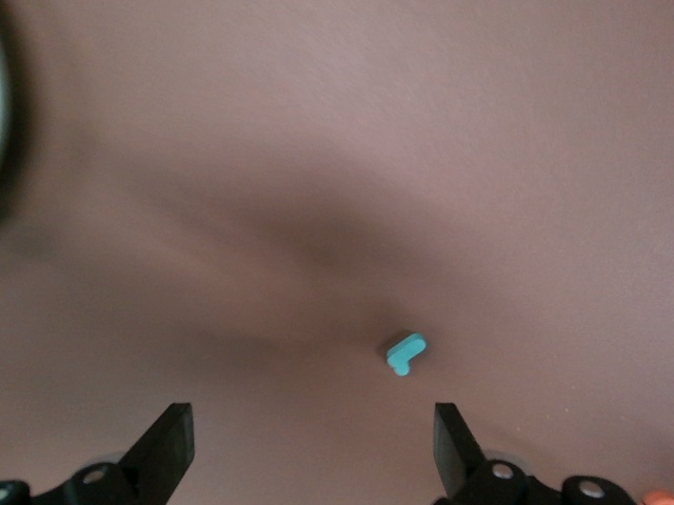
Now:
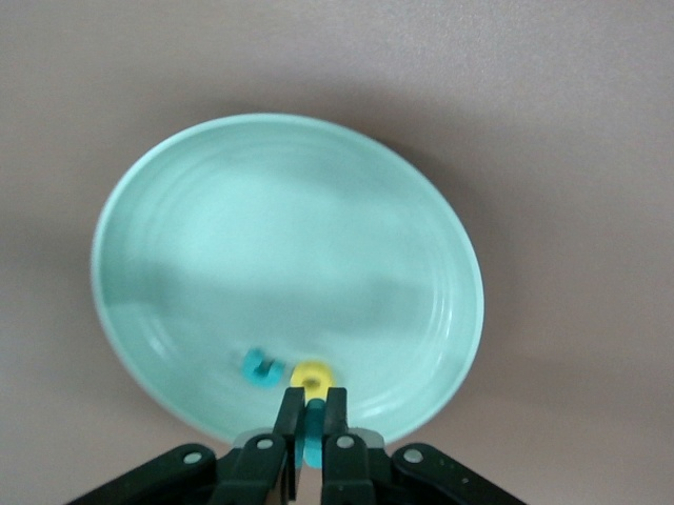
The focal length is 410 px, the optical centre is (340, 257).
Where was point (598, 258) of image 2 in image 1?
[162, 103]
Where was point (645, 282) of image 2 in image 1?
[206, 141]
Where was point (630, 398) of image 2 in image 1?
[203, 278]
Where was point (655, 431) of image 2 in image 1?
[230, 324]
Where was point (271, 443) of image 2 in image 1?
on the gripper
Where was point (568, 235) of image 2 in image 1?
[131, 69]
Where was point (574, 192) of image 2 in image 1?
[135, 21]
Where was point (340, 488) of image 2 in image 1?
on the gripper
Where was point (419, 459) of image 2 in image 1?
on the gripper
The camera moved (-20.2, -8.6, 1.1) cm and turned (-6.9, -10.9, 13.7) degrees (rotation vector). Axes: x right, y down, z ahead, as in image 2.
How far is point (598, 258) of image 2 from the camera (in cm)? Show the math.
Same point in image 1: (162, 103)
Lens distortion: small
With the camera's turn undone = (162, 103) rotated by (6.9, 10.9, -13.7) degrees = (207, 95)
Shift in x = 207 − 598 = -391 px
Pixels from centre = 207 − 340 = -133 px
Depth = (focal length × move right − pixels from centre × move ahead) / shift = (410 × (-20.2) − (-133) × 1.1) / (-391) = (-8282 − (-146.3)) / (-391) = -8135.7 / (-391) = 20.8 cm
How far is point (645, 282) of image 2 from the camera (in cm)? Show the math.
Same point in image 1: (206, 141)
Lens distortion: small
With the camera's turn undone = (206, 141) rotated by (6.9, 10.9, -13.7) degrees = (256, 119)
Shift in x = 256 − 645 = -389 px
Pixels from centre = 256 − 340 = -84 px
Depth = (focal length × move right − pixels from centre × move ahead) / shift = (410 × (-20.2) − (-84) × 1.1) / (-389) = (-8282 − (-92.4)) / (-389) = -8189.6 / (-389) = 21.1 cm
